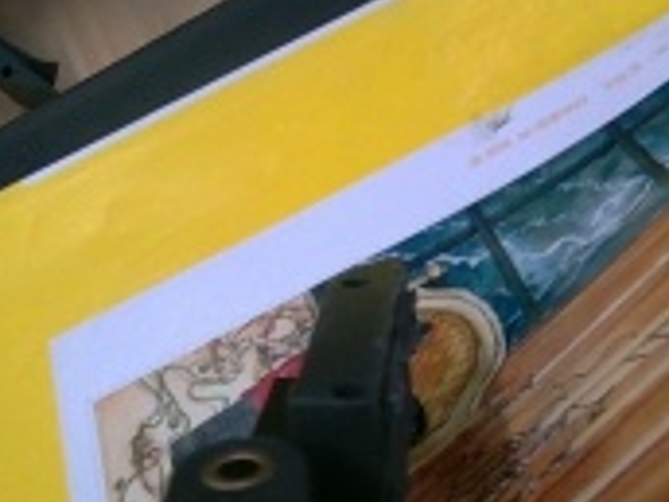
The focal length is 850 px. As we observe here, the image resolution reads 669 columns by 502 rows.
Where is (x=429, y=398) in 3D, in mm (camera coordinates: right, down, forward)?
(12, 18, 101)

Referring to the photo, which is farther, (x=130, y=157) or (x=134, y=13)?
(x=134, y=13)

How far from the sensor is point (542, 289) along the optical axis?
123 mm

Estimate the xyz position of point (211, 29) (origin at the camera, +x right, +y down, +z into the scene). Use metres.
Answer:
(-0.028, -0.052, 0.204)

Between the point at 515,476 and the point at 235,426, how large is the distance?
0.143ft

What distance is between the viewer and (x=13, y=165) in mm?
200

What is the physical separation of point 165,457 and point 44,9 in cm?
22.5

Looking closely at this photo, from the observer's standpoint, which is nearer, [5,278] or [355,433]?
[355,433]

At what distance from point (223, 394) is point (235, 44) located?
0.10 m

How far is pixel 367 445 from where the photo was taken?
0.07 meters

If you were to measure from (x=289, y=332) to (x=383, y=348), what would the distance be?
0.04 metres

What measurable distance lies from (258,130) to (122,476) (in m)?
0.07

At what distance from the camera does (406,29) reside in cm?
16.8

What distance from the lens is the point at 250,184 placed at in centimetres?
15.8

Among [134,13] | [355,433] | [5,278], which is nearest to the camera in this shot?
[355,433]

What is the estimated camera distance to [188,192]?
16.1 centimetres

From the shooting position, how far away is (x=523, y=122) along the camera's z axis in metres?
0.15

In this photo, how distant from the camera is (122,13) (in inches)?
11.38

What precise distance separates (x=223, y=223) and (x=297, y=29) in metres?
0.06

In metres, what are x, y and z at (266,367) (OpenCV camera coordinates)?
(-0.009, 0.016, 0.119)

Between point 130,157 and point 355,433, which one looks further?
point 130,157

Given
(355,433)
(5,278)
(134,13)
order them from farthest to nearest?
(134,13)
(5,278)
(355,433)

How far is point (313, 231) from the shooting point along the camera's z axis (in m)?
0.15
